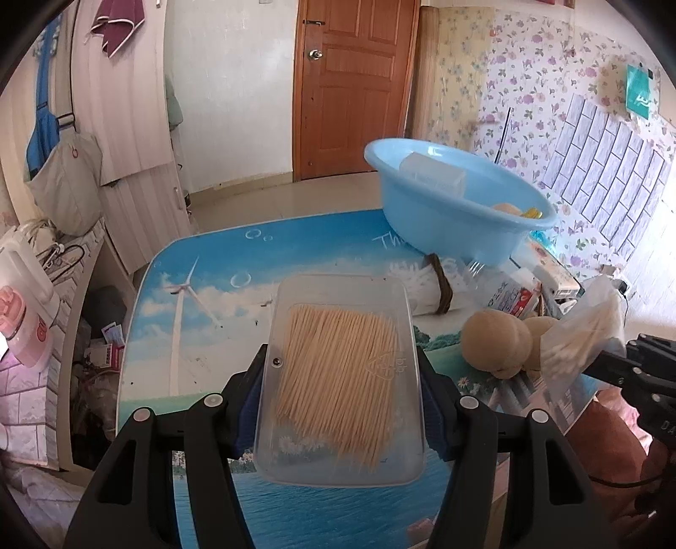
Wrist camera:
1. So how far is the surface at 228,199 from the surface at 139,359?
1511 millimetres
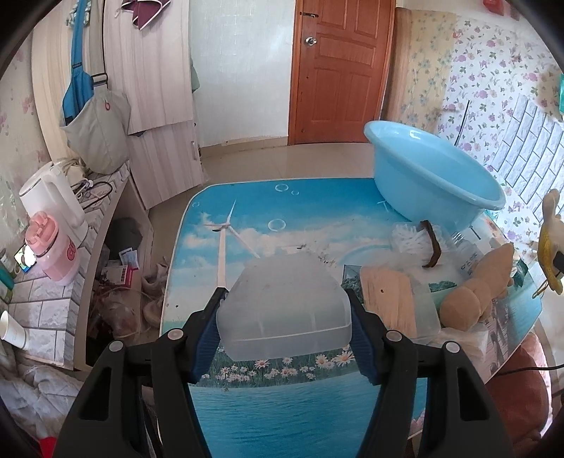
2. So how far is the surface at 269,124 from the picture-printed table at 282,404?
1694 millimetres
